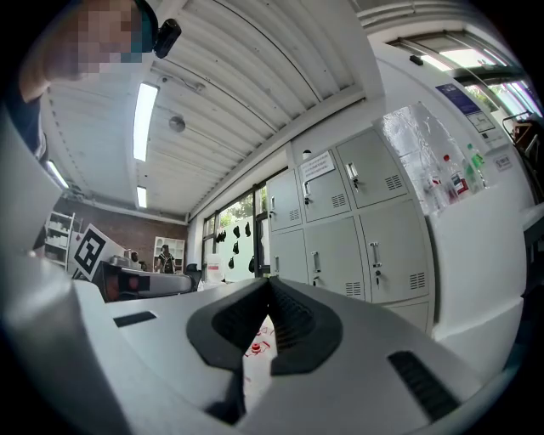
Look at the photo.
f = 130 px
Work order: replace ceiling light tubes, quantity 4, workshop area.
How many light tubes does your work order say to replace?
4 light tubes.
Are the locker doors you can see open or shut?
The locker doors are shut.
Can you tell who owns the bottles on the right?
No, I can't tell who owns them.
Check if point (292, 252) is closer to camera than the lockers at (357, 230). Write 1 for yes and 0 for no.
0
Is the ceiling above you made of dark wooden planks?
No, the ceiling is white and ridged, not dark wood.
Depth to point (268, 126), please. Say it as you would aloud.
one thousand six hundred twenty-six millimetres
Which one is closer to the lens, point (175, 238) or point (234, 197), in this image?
point (234, 197)
